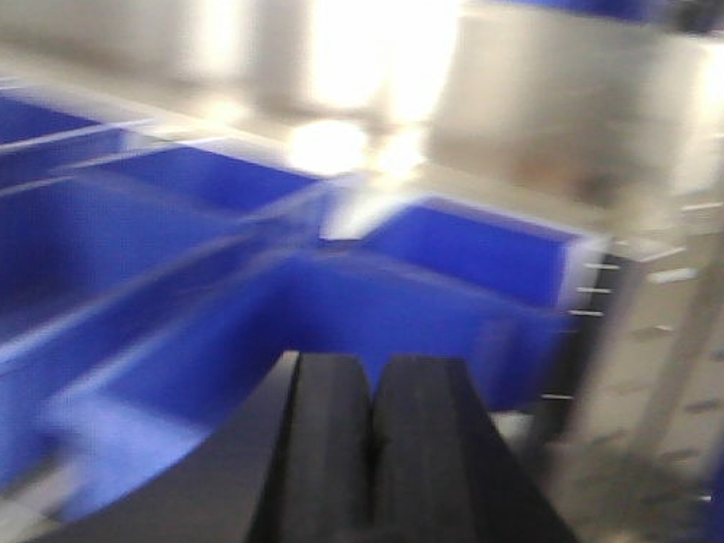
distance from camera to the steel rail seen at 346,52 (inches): 16
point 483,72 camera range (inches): 15
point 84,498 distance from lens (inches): 30
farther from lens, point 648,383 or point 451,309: point 451,309
